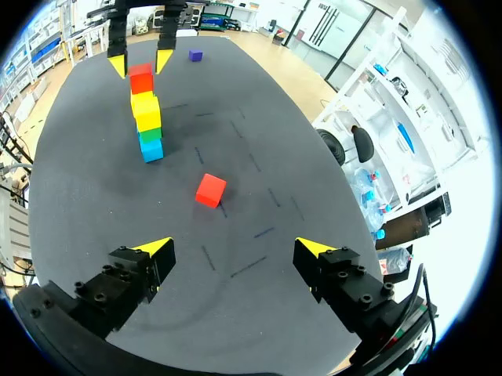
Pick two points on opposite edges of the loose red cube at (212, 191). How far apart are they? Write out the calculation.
Actual size ≈ 3.2 cm
Edges: (198, 185), (222, 196)
Size in the image = √((222 − 198)² + (196 − 185)²) = 26 px
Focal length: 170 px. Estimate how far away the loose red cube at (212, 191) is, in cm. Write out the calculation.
Depth = focal length × actual size / size in the image = 170 × 3.2 / 26 = 20.9 cm
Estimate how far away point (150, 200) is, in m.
0.201
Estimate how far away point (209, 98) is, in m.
0.314
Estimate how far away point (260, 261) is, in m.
0.210
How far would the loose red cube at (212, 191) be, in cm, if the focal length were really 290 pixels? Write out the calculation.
Depth = focal length × actual size / size in the image = 290 × 3.2 / 26 = 35.7 cm
